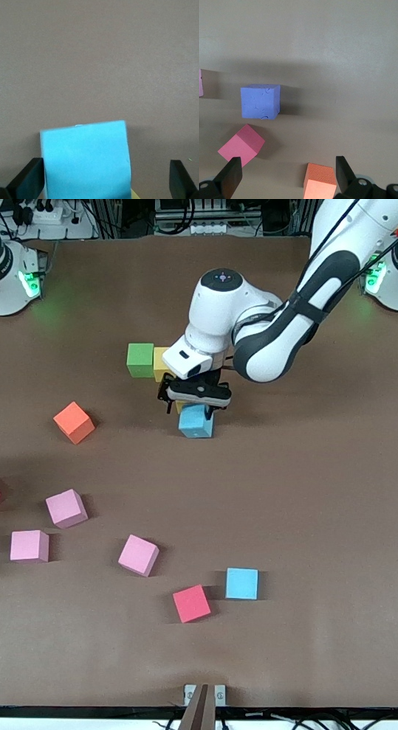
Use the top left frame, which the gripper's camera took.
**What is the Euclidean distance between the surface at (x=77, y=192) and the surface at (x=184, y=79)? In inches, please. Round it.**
Approximately 6 in.

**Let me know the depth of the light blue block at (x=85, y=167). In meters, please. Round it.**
0.15 m, roughly.

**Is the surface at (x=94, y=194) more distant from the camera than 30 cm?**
No

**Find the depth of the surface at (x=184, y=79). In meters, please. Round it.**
0.23 m.

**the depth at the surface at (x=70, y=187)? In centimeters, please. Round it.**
Around 14 cm.

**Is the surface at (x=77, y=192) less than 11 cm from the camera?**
No

